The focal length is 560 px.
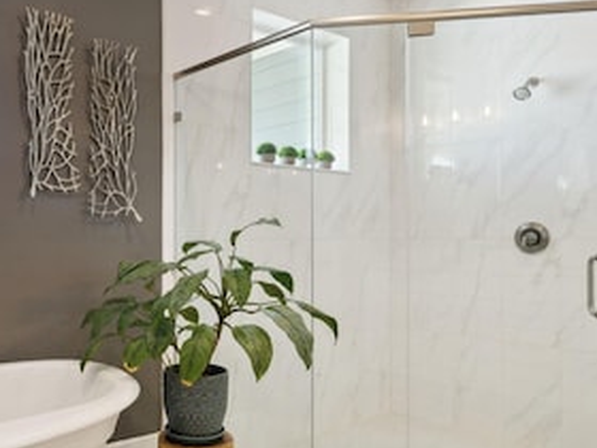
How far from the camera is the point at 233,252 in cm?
258

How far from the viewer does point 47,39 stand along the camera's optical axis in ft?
7.29

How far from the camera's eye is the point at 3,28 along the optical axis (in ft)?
6.95

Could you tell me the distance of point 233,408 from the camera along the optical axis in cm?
265

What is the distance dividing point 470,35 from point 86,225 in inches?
77.5

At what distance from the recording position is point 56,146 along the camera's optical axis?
2239 mm

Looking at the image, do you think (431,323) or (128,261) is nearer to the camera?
(128,261)

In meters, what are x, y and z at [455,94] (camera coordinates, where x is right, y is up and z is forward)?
(0.70, 0.61, 3.04)

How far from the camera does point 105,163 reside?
7.93ft

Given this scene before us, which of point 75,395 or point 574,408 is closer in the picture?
point 75,395

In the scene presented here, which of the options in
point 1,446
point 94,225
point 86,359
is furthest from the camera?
point 94,225

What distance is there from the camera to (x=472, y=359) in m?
3.04

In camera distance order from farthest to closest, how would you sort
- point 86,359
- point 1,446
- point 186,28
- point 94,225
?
point 186,28
point 94,225
point 86,359
point 1,446

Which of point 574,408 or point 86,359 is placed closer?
point 86,359

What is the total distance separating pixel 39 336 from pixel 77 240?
1.48 feet

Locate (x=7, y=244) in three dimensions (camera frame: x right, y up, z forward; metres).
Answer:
(-1.19, -0.08, 2.10)

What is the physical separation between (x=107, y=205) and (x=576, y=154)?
212 centimetres

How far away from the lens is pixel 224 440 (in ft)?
6.88

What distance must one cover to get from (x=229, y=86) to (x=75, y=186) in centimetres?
92

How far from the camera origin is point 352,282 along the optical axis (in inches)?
114

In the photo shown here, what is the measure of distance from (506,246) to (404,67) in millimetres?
1007

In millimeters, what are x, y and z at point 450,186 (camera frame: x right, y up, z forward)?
(692, 173, 3063)

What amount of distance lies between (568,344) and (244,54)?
200 cm
